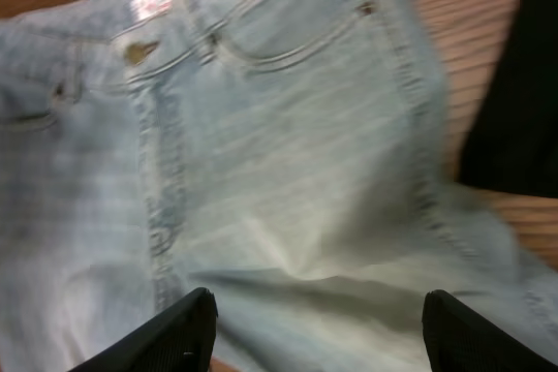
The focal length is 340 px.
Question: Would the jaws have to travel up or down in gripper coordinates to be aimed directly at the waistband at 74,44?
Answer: up

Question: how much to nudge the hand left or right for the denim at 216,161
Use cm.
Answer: left: 8

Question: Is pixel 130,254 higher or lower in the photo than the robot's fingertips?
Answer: Higher

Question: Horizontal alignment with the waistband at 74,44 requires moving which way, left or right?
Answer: left

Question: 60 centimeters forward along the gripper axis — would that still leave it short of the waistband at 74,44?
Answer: No

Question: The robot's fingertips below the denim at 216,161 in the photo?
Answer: Yes

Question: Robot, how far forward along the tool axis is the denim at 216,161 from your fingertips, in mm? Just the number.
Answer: 181

